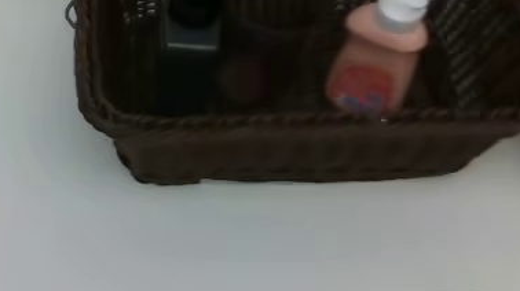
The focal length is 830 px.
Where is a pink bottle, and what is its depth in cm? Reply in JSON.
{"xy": [373, 70], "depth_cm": 54.3}
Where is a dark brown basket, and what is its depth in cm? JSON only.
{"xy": [479, 91], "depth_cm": 57.1}
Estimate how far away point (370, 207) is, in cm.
56.7
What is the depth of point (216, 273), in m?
0.538
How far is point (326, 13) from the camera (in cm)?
65.6
